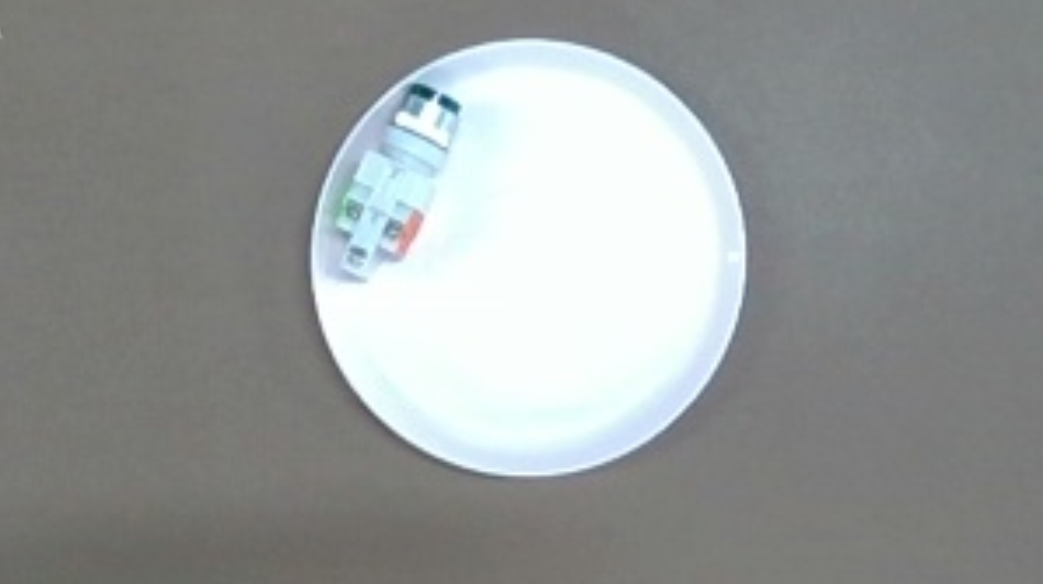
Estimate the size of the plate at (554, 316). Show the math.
Actual size ≈ 18.6 cm
Edges: (528, 40), (528, 473)
Size in the image = 473 - 40 = 433 px
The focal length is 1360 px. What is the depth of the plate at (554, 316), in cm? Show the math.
Depth = focal length · actual size / size in the image = 1360 · 18.6 / 433 = 58.4 cm
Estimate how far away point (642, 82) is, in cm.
57.3
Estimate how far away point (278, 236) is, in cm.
59.5
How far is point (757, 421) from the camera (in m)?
0.596
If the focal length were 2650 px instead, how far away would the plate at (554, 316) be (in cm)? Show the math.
Depth = focal length · actual size / size in the image = 2650 · 18.6 / 433 = 113.8 cm
